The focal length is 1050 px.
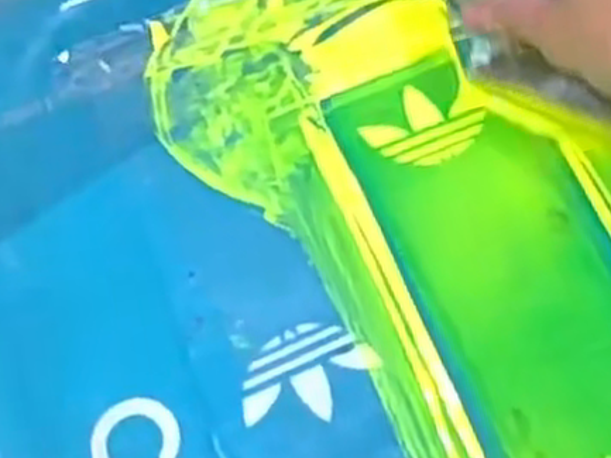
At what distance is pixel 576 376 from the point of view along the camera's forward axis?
1.367 feet

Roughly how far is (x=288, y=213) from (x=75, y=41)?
0.450 ft

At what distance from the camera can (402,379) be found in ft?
1.374

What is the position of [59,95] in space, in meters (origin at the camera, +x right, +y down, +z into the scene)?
(-0.114, -0.063, 0.484)

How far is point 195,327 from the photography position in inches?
17.20

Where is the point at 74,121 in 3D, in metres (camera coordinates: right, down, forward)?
(-0.106, -0.050, 0.478)

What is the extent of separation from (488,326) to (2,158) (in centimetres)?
22.9

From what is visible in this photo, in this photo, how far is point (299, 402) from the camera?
0.419 meters

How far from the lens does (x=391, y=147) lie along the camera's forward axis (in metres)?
0.466

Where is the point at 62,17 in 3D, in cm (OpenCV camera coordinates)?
(-11.7, -10.3, 50.2)

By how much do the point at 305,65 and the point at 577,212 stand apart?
141 mm

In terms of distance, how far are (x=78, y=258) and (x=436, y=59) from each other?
0.185 meters

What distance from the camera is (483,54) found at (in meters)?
0.439

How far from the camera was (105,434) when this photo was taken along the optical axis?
41.9 cm

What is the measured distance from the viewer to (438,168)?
1.508ft

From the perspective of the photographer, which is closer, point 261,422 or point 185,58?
point 261,422

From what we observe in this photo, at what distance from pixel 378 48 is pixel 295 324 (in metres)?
0.140

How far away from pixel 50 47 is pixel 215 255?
0.447ft

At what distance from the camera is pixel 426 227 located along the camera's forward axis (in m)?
0.447
